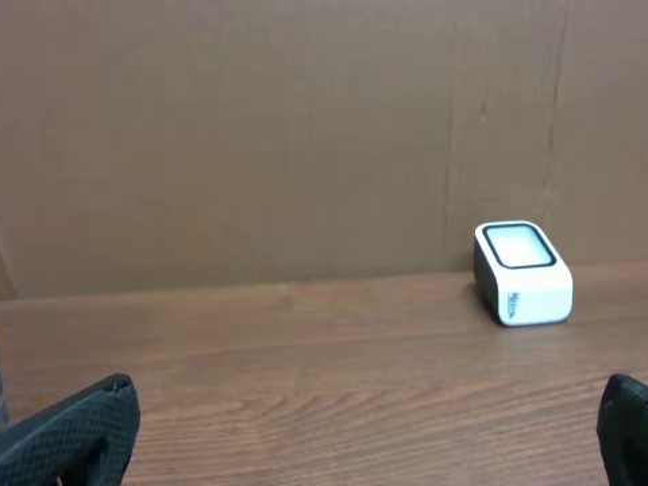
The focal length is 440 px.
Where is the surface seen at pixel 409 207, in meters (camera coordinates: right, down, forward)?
(0.123, -0.051, 0.620)

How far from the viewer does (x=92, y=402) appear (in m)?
0.085

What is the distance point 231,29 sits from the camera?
21.58 inches

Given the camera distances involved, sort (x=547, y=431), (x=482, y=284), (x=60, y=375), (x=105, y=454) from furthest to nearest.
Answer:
(x=482, y=284) → (x=60, y=375) → (x=547, y=431) → (x=105, y=454)

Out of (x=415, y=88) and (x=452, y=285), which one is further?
(x=452, y=285)

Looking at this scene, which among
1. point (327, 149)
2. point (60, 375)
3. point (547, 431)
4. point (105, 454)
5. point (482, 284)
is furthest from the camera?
point (327, 149)

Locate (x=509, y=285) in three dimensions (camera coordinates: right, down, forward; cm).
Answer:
(21.0, 4.8, 47.8)

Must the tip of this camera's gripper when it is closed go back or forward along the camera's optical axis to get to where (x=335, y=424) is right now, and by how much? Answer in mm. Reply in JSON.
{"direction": "forward", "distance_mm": 280}

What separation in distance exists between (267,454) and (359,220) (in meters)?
0.354

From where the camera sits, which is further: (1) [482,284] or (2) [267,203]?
(2) [267,203]

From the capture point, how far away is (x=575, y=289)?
22.30 inches

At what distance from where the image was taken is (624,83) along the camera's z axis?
1.812 ft

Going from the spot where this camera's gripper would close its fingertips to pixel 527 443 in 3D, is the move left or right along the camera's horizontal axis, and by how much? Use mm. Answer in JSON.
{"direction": "right", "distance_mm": 155}

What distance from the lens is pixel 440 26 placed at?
0.537 meters

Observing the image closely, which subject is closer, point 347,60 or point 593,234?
point 347,60

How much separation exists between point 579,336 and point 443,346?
154mm

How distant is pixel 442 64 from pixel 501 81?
0.083 metres

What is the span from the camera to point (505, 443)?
0.337 metres

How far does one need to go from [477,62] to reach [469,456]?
0.465 metres

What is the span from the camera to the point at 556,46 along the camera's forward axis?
0.540 m

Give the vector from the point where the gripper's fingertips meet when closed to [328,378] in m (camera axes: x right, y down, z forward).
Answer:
(-0.002, 0.101, 0.341)

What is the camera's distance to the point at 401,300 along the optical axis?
0.576 meters

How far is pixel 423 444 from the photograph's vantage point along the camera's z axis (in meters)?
0.345

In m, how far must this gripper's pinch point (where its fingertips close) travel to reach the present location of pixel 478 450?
0.294

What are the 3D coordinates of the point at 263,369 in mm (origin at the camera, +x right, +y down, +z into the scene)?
(-61, 131, 461)

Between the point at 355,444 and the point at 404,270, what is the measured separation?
0.338 metres

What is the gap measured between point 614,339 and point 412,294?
9.55 inches
